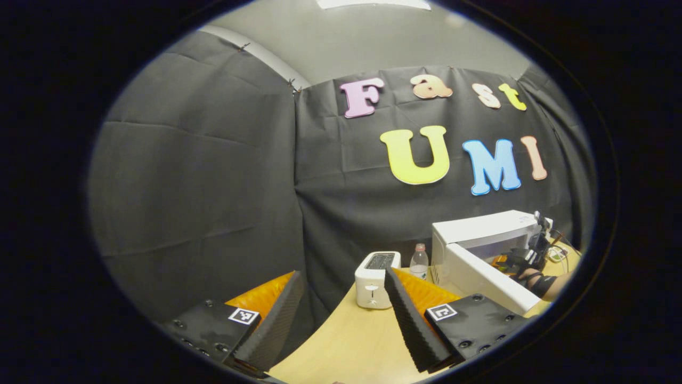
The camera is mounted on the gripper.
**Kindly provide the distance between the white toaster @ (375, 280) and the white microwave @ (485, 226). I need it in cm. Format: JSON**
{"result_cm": 42.9}

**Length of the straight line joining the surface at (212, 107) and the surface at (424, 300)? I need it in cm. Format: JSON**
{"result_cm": 85.3}

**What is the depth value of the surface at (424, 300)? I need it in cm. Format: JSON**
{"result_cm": 8.1}

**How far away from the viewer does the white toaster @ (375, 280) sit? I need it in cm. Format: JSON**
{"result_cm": 44.5}

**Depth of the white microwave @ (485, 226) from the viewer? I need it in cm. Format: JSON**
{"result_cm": 42.4}

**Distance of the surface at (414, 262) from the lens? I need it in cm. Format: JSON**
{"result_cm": 51.6}

